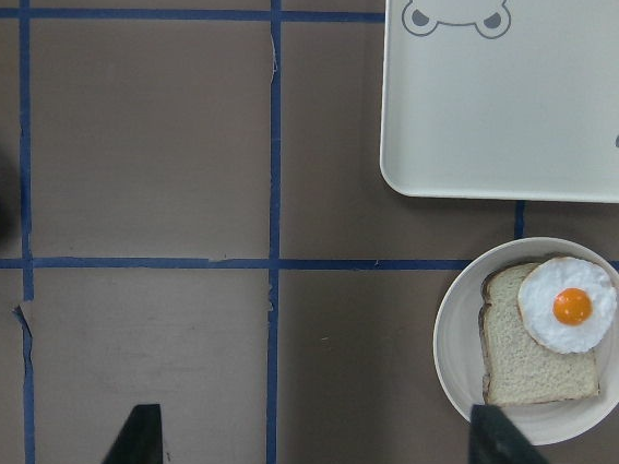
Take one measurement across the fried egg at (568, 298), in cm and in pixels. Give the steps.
Physical span ≈ 9.0 cm
Endpoints: (545, 346), (587, 261)
Span in pixels = √((587 − 545)² + (346 − 261)²) = 95 px
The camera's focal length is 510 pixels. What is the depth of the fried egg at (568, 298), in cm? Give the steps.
Depth = focal length × physical span ÷ span in pixels = 510 × 9.0 ÷ 95 = 48.3 cm
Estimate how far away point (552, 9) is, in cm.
48.5
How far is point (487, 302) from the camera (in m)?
0.49
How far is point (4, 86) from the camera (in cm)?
48.4
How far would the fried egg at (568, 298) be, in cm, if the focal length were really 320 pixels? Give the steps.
Depth = focal length × physical span ÷ span in pixels = 320 × 9.0 ÷ 95 = 30.3 cm
